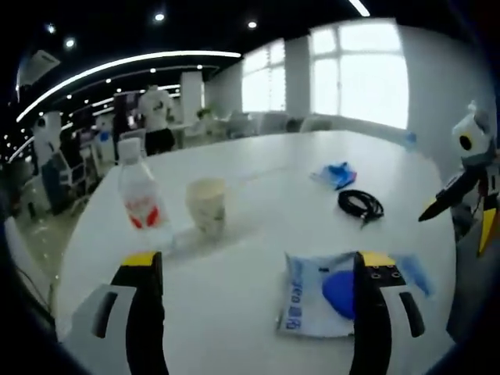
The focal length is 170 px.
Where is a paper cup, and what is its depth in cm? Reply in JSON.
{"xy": [208, 205], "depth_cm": 22.0}
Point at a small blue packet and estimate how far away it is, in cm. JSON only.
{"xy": [335, 174], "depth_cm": 43.1}
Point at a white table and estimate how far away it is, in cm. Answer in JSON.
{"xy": [265, 160], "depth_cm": 61.9}
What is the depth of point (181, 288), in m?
0.16
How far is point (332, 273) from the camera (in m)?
0.17
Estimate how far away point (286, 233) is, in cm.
26.1
